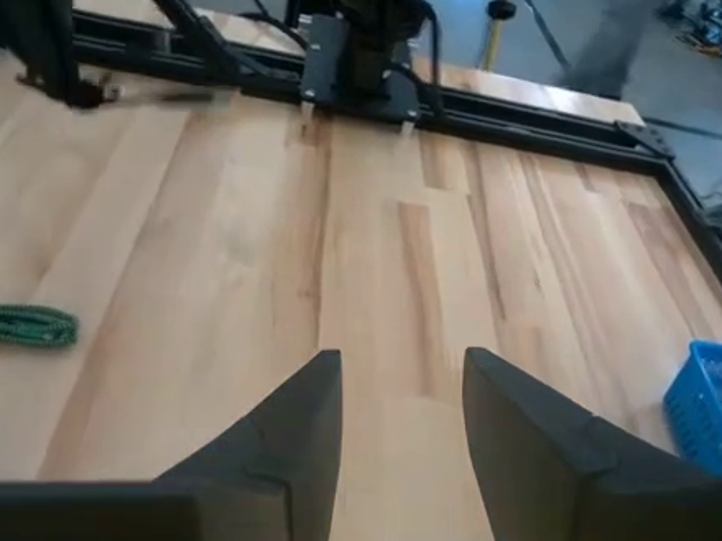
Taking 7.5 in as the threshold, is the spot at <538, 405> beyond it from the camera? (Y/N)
N
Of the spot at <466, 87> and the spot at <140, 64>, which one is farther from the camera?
The spot at <466, 87>
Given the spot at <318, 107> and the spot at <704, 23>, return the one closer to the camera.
The spot at <318, 107>
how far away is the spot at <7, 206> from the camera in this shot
15.1 in
